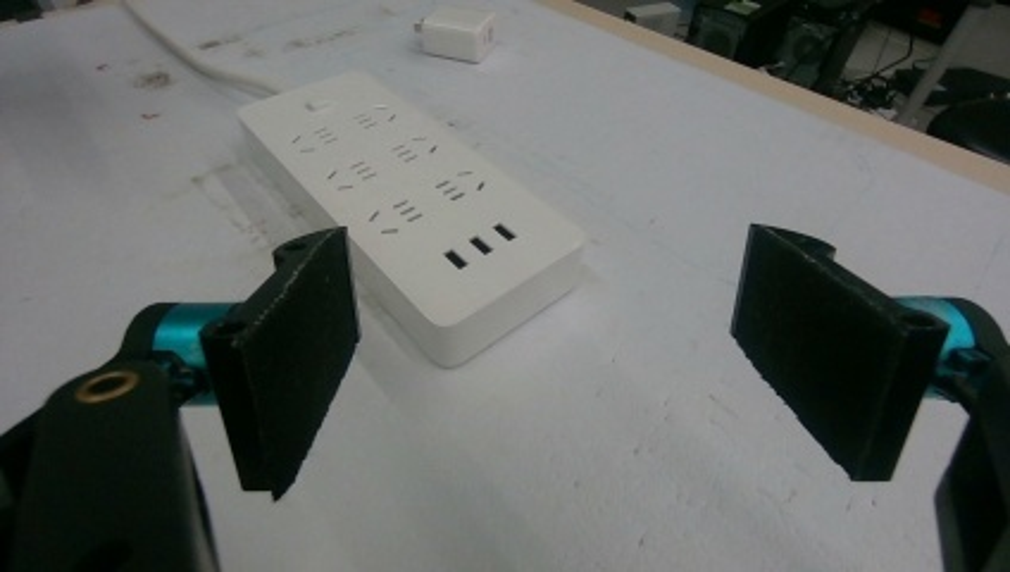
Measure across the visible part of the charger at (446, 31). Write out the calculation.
Actual size ≈ 6.1 cm
Endpoints: (415, 29), (491, 36)
Apparent size = sqrt((491 - 415)^2 + (36 - 29)^2) = 76 px
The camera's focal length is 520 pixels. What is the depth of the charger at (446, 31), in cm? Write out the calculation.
Distance from the camera = focal length * actual size / apparent size = 520 * 6.1 / 76 = 41.7 cm
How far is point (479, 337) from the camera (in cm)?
22.0
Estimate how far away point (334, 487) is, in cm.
18.9
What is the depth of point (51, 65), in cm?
40.0
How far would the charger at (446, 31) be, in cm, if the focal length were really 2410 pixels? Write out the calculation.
Distance from the camera = focal length * actual size / apparent size = 2410 * 6.1 / 76 = 193.4 cm
